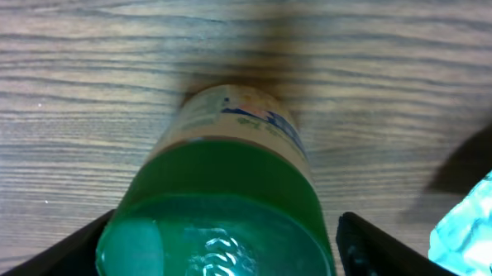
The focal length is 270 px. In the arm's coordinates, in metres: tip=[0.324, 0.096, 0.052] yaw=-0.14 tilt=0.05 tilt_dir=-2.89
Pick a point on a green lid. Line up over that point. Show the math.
Green lid: pixel (221, 202)
Where the gripper would land: (240, 142)
Gap right in the picture ≈ -0.003 m
Gap up in the picture ≈ 0.027 m (measured parallel to the ground, though from here the point appears below the landing spot)
Picture right, in the arm's axes = (cos(yaw), sin(yaw)) = (cos(-0.14), sin(-0.14)) = (0.990, -0.140)
Picture up, in the arm's axes = (-sin(yaw), cos(yaw)) = (0.140, 0.990)
Move = gap right × picture right + gap up × picture up = -0.003 × (0.990, -0.140) + 0.027 × (0.140, 0.990) = (0.001, 0.027) m
New position = tip + move = (0.324, 0.096) + (0.001, 0.027) = (0.325, 0.123) m
Length of the move = √(0.001² + 0.027²) = 0.027 m
Lined up to begin with (within 0.02 m)? 0.027 ≥ 0.02, so no
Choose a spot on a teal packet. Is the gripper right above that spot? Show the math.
Teal packet: pixel (477, 222)
Where the gripper would land: (240, 142)
Gap right in the picture ≈ 0.113 m
Gap up in the picture ≈ -0.021 m
Picture right, in the arm's axes = (cos(yaw), sin(yaw)) = (cos(-0.14), sin(-0.14)) = (0.990, -0.140)
Picture up, in the arm's axes = (-sin(yaw), cos(yaw)) = (0.140, 0.990)
Move = gap right × picture right + gap up × picture up = 0.113 × (0.990, -0.140) + (-0.021) × (0.140, 0.990) = (0.109, -0.037) m
New position = tip + move = (0.324, 0.096) + (0.109, -0.037) = (0.433, 0.059) m
Length of the move = √(0.109² + (-0.037)²) = 0.115 m
Lined up (within 0.02 m)? 0.115 ≥ 0.02, so no
